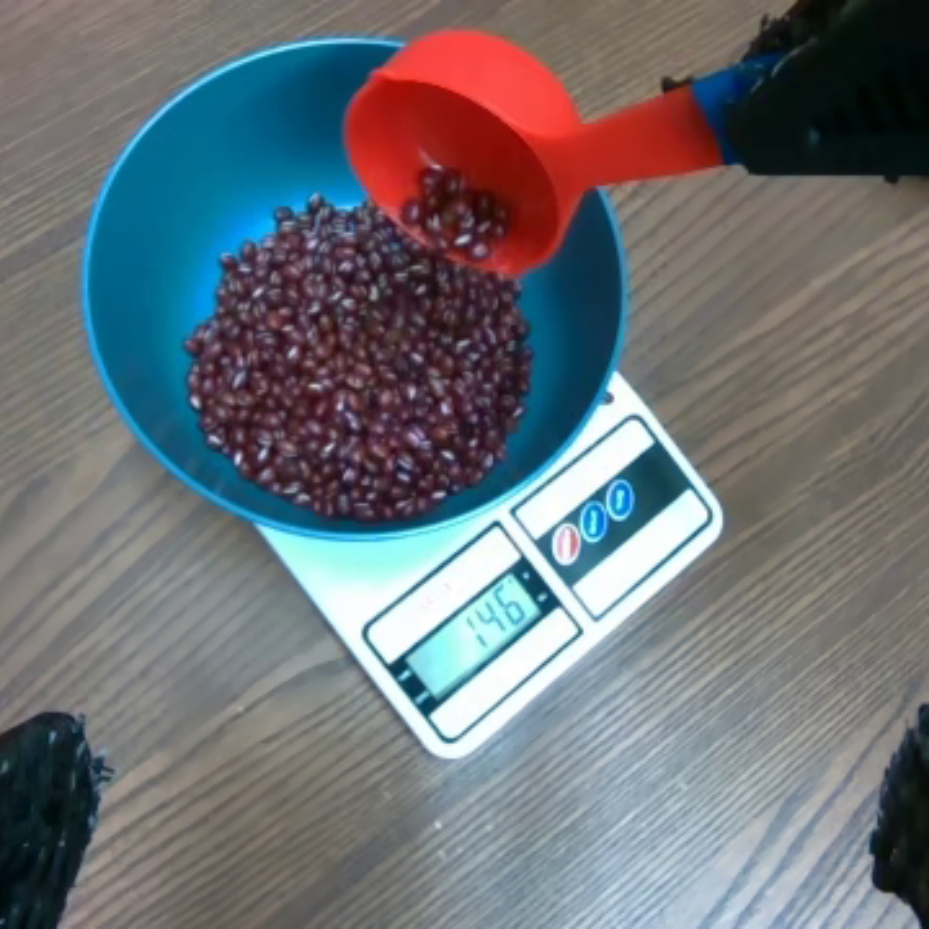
The white scale located at (476,605): left or right of the hand?
left

The distance from the gripper fingertips to the red scoop located at (463,107) is what?
6.3 inches

In the gripper's camera frame: up or down to point at the blue bowl located at (238,145)?
up

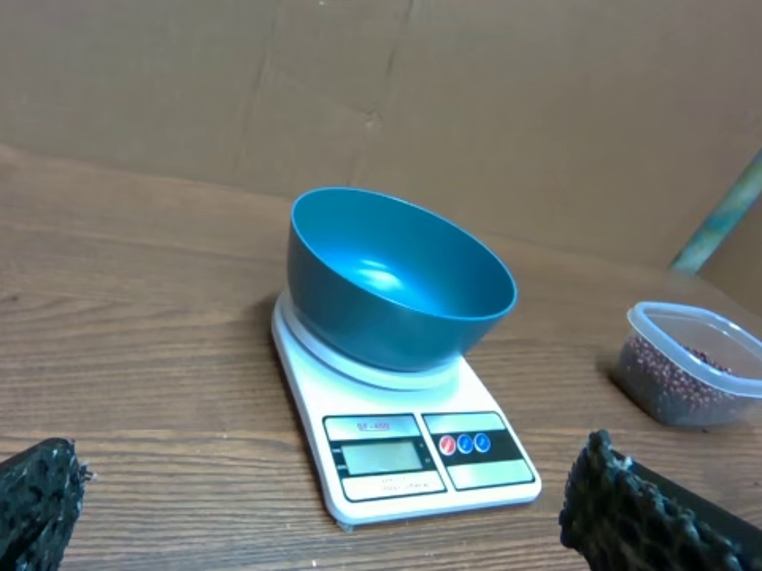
The scale located at (418,452): left or right of the hand?
right

The distance from the gripper fingertips to the deep bright-blue round bowl located at (432,284) is what?
13.8 inches

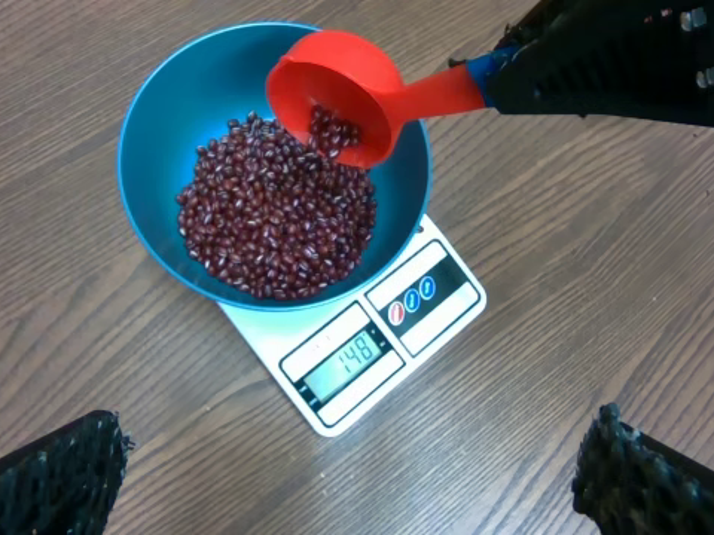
The white scale located at (344,348): left or right of the hand?
left

The distance from the gripper fingertips to the red scoop located at (336,73) is what?
6.2 inches

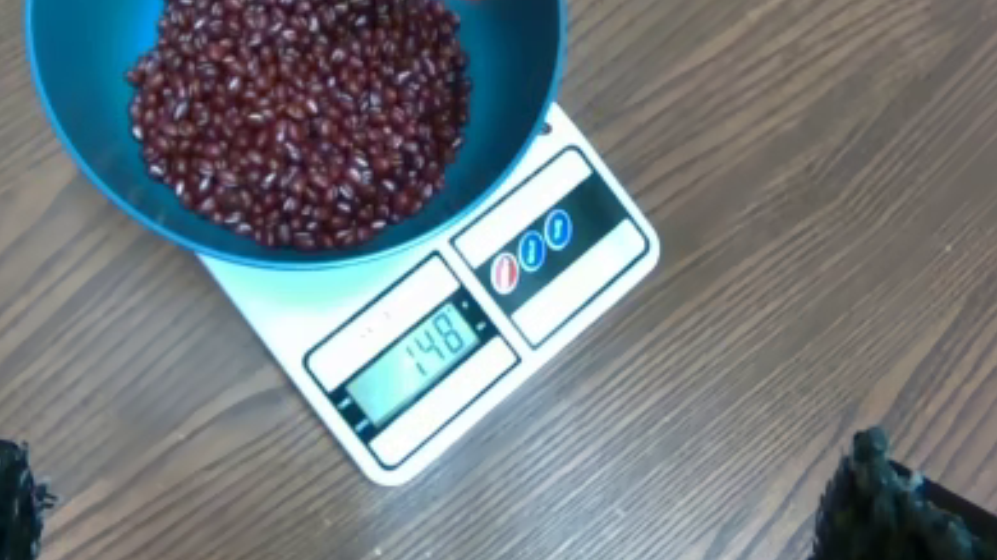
The white scale located at (415,333): left or right of the hand?
left

